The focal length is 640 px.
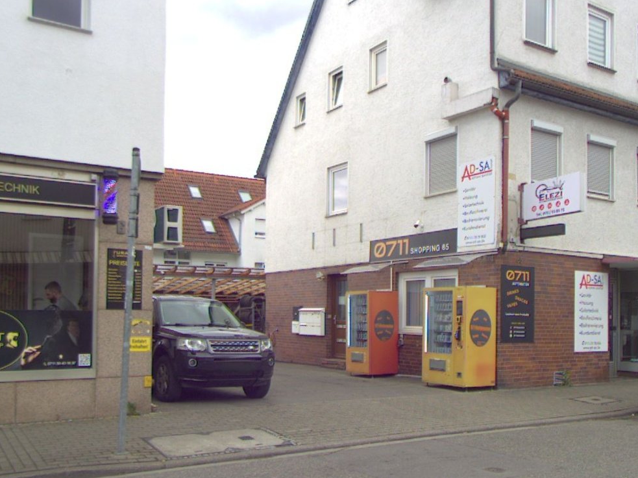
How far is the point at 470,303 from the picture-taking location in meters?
12.5

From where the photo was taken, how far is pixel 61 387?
26.5 ft

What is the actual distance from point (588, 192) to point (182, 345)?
10.0 m

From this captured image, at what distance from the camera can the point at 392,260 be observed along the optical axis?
1528 cm

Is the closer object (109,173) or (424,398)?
(109,173)

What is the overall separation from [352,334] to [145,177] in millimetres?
7916

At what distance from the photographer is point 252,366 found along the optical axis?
990 centimetres

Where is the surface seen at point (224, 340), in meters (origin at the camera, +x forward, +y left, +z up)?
(9.89, 1.49, -1.54)

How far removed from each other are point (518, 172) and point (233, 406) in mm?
7764

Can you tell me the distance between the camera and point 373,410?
9.44 meters

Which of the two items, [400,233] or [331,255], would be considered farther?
[331,255]

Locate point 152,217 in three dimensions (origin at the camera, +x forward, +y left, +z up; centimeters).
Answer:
(971, 254, 31)

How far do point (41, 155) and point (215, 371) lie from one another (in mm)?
3847

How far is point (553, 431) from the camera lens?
28.1 feet

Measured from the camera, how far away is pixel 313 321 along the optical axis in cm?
1788

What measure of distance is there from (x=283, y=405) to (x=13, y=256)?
4.73 meters

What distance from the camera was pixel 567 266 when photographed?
1417 centimetres

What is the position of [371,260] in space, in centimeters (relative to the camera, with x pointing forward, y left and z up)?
(1595, -130, -52)

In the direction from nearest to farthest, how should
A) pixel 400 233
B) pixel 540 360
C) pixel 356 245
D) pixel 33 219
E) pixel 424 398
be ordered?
pixel 33 219
pixel 424 398
pixel 540 360
pixel 400 233
pixel 356 245

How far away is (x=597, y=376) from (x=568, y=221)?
3.43m

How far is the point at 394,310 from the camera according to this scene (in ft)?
50.4

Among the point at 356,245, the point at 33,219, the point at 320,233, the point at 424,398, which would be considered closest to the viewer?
the point at 33,219
